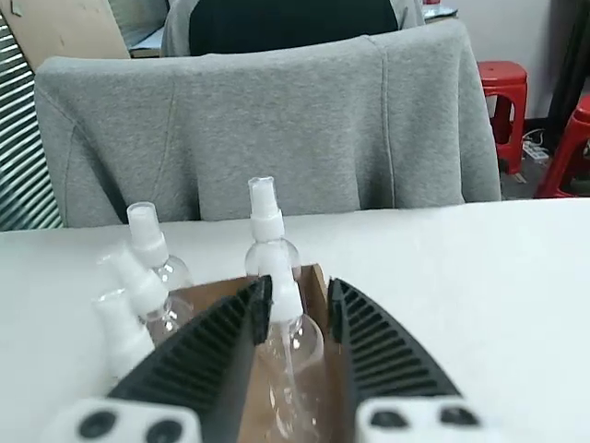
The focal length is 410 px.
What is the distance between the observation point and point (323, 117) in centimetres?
41.6

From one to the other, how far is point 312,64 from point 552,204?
1.000 ft

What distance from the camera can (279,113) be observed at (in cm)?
41.6

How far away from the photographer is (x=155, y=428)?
0.218ft

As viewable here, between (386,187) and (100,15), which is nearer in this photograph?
(386,187)

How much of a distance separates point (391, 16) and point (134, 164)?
0.434 metres

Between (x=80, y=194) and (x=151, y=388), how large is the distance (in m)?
0.500

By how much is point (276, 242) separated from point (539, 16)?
1940mm

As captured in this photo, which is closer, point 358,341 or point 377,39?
point 358,341

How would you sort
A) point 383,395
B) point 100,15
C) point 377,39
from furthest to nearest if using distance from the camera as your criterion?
point 100,15
point 377,39
point 383,395

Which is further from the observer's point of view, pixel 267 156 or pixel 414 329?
pixel 267 156

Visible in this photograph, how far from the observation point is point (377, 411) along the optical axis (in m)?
0.078

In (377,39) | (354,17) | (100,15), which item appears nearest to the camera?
(377,39)

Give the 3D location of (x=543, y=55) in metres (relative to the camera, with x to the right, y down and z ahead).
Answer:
(1.037, -0.718, 1.803)

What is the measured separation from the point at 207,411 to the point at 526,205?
1.551 ft

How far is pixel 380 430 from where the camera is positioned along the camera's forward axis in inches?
2.88

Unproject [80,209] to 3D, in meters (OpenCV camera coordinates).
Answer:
(-0.281, -0.015, 0.525)

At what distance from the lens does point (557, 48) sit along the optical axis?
1778 millimetres

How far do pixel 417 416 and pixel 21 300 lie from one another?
0.484 meters

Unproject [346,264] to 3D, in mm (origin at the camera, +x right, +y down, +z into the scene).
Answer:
(43, 43, 422)

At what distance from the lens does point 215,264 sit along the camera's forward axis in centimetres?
44.8

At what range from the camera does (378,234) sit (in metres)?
0.452

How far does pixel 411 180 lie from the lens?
1.526 ft
